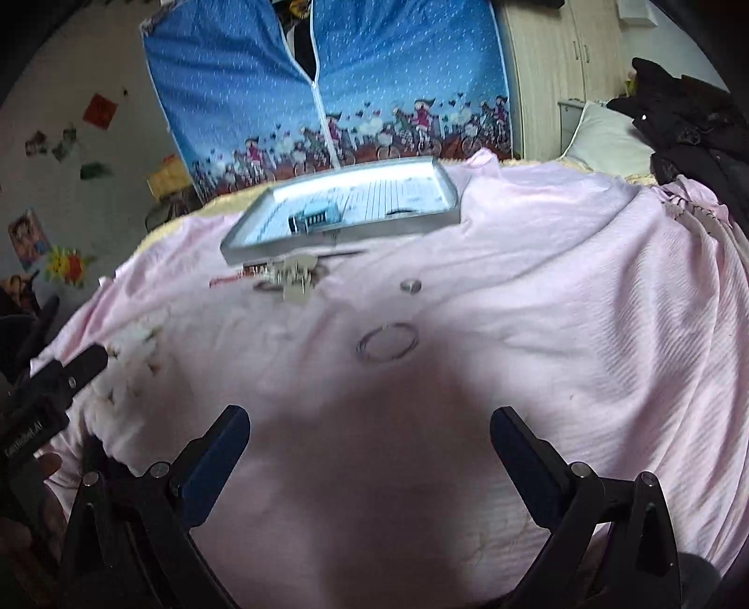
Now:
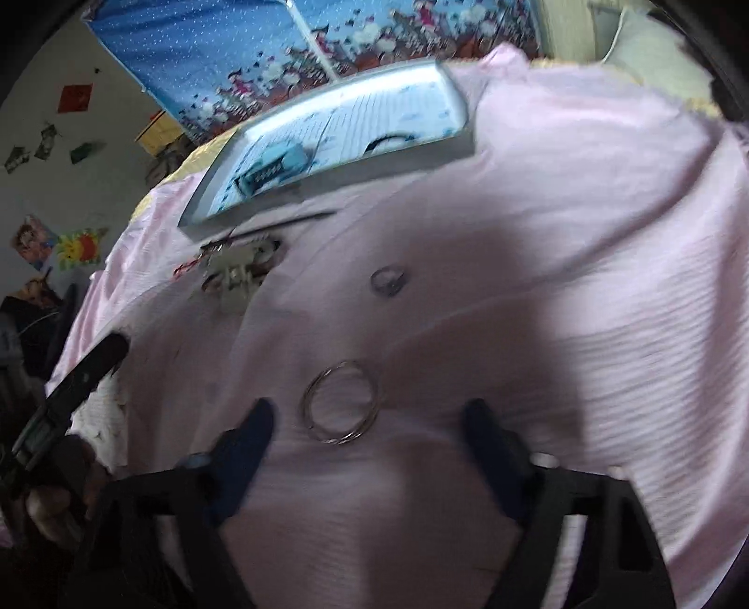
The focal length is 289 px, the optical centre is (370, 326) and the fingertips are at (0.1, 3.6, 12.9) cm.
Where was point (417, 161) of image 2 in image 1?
[422, 226]
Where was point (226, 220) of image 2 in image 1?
[265, 251]
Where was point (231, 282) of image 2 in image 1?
[294, 279]
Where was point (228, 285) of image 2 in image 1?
[291, 280]
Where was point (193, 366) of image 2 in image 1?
[259, 331]
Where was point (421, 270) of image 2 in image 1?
[432, 281]
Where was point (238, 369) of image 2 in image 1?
[308, 328]
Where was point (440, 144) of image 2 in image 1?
[439, 215]
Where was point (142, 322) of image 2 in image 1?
[184, 309]
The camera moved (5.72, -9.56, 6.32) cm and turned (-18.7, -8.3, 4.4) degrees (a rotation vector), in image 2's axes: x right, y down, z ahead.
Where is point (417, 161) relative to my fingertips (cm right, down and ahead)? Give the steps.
Match in image 1: (422, 226)
Lens distortion: too large to triangulate
Depth by eye ≈ 19.9 cm
Right of the camera ≈ 3.8 cm
Down from the camera ≈ -13.0 cm
From the fingertips = (right, down, depth) - fingertips = (3.8, -13.0, 19.9) - (0.1, 3.6, 12.9) = (3.7, -16.6, 7.0) cm
Between the fingers? no
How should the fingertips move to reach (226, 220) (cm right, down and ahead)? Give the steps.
Match in image 1: (265, 251)
Lens distortion: too large to triangulate
Depth by eye ≈ 27.1 cm
Right of the camera ≈ -15.6 cm
Down from the camera ≈ -11.5 cm
From the fingertips = (right, down, depth) - fingertips = (-15.6, -11.5, 27.1) - (0.1, 3.6, 12.9) = (-15.7, -15.1, 14.2) cm
Between the fingers? no
